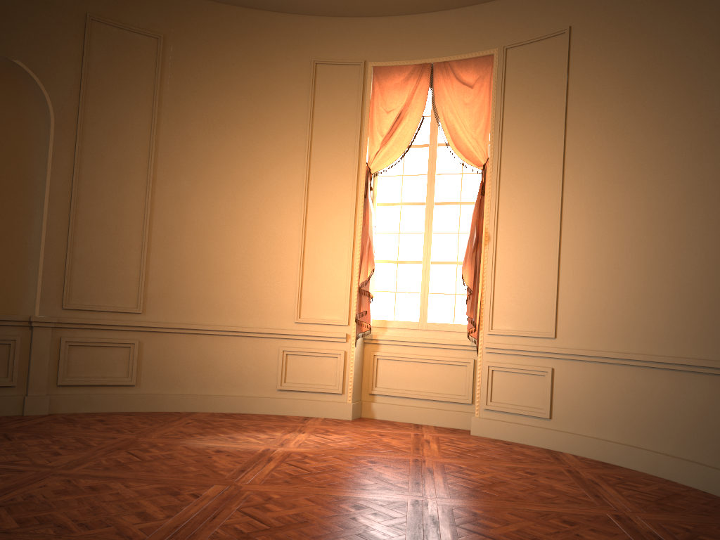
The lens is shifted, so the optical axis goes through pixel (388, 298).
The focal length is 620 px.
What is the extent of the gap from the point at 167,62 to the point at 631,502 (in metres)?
5.79

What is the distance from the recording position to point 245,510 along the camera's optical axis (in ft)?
10.5

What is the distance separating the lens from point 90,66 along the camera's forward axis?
5948mm

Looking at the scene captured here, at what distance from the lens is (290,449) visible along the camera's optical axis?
15.7 feet

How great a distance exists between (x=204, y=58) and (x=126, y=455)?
4194mm

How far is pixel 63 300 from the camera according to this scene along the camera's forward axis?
579 cm

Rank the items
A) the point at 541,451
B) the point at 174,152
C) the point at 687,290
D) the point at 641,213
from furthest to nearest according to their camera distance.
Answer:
the point at 174,152, the point at 541,451, the point at 641,213, the point at 687,290

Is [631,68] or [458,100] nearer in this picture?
[631,68]

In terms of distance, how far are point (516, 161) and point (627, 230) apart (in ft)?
4.44

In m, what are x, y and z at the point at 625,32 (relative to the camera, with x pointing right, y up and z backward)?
(1.97, 2.22, -5.19)

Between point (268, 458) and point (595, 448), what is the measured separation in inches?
104

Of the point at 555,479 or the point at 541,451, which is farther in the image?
the point at 541,451

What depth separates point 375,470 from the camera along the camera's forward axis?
14.0ft

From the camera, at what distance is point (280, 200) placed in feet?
21.6

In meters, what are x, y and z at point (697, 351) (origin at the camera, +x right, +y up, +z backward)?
(2.18, -0.37, -4.40)

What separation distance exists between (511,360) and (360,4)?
3914 millimetres

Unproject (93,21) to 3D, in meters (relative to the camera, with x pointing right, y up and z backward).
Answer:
(-2.83, 2.65, -5.96)

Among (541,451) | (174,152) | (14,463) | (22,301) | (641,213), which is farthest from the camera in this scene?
(174,152)

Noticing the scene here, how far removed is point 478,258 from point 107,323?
11.9 ft

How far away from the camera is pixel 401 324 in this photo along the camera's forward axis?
656 cm

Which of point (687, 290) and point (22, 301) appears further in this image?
point (22, 301)

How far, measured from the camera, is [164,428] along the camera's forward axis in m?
5.34

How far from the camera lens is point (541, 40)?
5833mm
